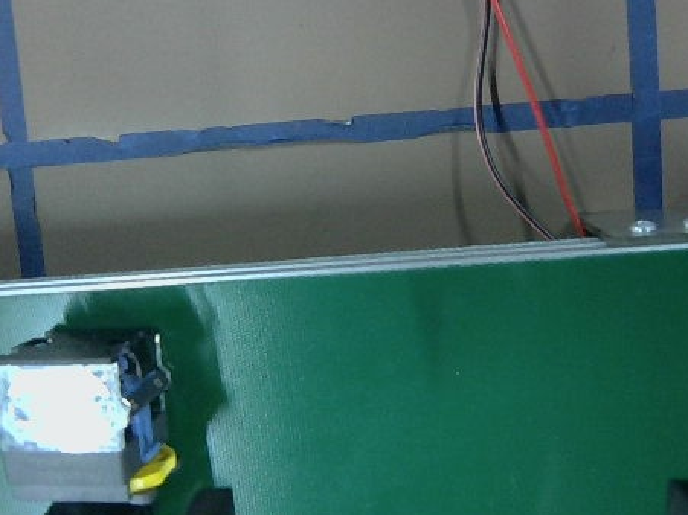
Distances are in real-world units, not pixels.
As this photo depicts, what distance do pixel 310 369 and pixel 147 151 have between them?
121 mm

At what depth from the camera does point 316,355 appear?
205mm

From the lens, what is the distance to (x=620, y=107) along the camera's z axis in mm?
247

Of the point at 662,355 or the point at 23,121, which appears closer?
the point at 662,355

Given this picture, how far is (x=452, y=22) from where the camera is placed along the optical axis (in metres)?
0.25

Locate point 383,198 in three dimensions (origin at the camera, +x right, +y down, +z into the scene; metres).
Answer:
(0.015, -0.022, 0.266)

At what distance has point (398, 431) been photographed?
0.20 metres

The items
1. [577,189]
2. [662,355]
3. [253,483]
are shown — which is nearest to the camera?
[662,355]

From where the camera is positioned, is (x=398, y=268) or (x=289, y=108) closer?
(x=398, y=268)

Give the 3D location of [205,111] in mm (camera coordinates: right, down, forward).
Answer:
(-52, -55, 271)

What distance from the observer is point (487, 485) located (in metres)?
0.20

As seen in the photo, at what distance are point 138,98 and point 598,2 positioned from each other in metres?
0.17

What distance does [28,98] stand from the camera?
0.921 feet

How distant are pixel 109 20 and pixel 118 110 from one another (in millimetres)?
33

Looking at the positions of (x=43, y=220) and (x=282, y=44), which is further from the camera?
(x=43, y=220)

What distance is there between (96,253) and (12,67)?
0.08m

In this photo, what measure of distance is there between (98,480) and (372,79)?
16.0 centimetres

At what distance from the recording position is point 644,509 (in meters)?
0.20

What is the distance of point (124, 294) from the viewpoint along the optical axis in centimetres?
21.0

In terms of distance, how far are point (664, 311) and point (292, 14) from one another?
16.5 centimetres

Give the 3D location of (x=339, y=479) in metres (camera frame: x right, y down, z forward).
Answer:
(-0.001, 0.065, 0.209)

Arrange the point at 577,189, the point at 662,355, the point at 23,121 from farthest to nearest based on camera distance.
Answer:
the point at 23,121 → the point at 577,189 → the point at 662,355

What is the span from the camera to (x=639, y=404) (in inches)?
7.63
